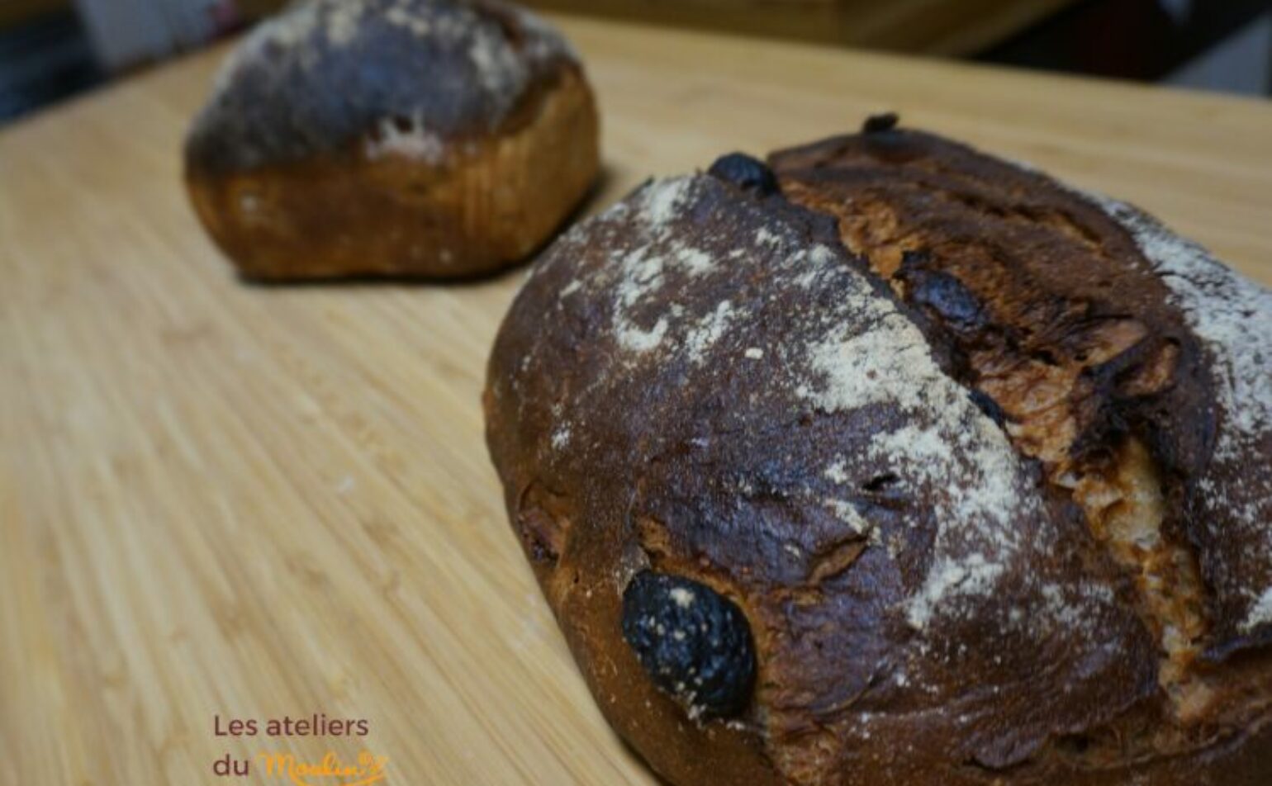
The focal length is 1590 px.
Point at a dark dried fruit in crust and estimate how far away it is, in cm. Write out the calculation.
Pixel: (690, 641)
Edge pixels: (633, 576), (746, 705)
Span in the image = sqrt((746 - 633)**2 + (705 - 576)**2) = 171 px
True span ~ 2.1 cm
Depth = focal length * true span / span in the image = 1590 * 2.1 / 171 = 19.5 cm
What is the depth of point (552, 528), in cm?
23.6
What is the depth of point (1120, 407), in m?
0.20
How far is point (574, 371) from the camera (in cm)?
23.7
